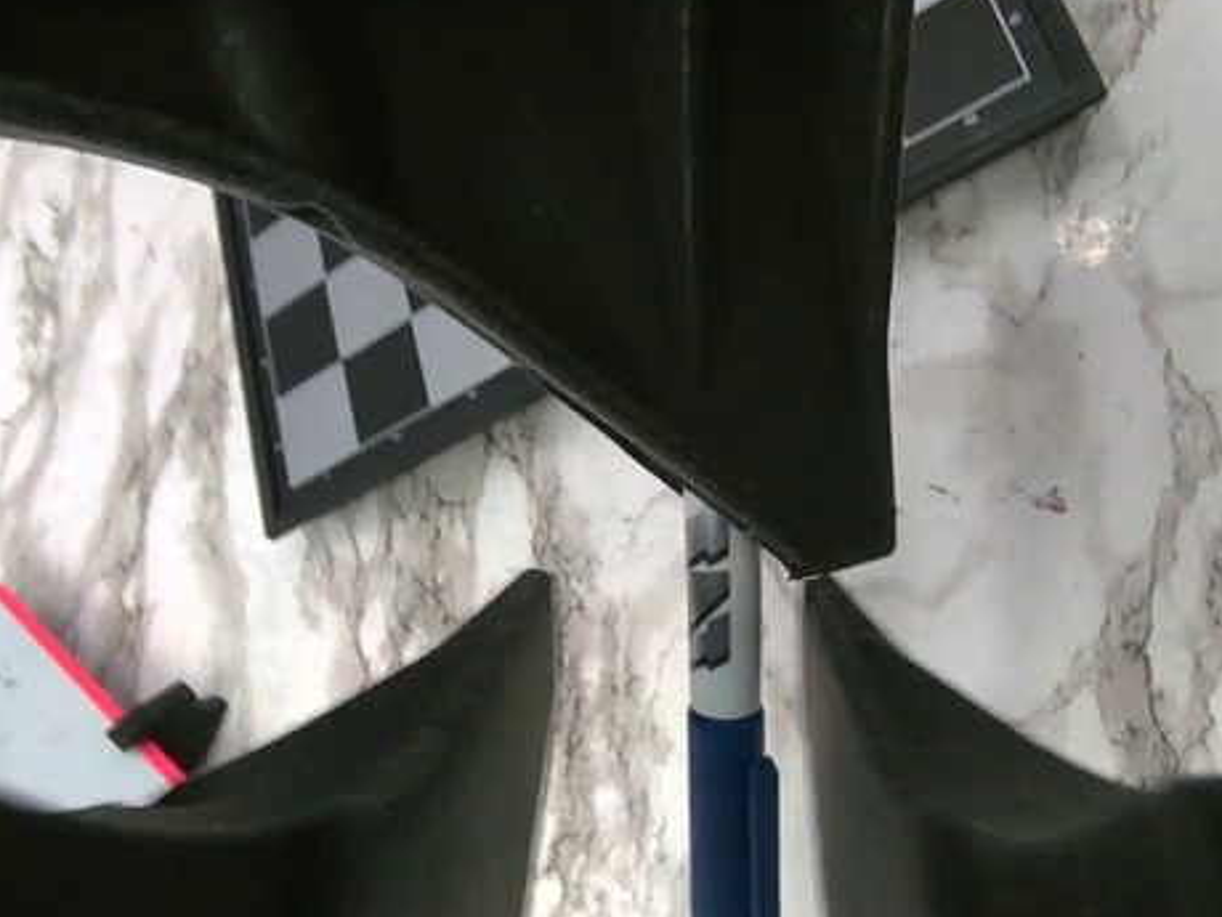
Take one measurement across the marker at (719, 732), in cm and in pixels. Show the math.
True span ≈ 1.0 cm
Edge pixels: (689, 733), (763, 732)
Span in the image = √((763 − 689)² + (733 − 732)²) = 74 px
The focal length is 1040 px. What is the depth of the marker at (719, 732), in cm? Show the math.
Distance = focal length × true span ÷ span in the image = 1040 × 1.0 ÷ 74 = 14.1 cm
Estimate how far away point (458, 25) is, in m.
0.092
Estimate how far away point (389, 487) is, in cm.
38.7
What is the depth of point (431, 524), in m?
0.374
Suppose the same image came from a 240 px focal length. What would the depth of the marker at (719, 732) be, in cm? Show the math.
Distance = focal length × true span ÷ span in the image = 240 × 1.0 ÷ 74 = 3.2 cm
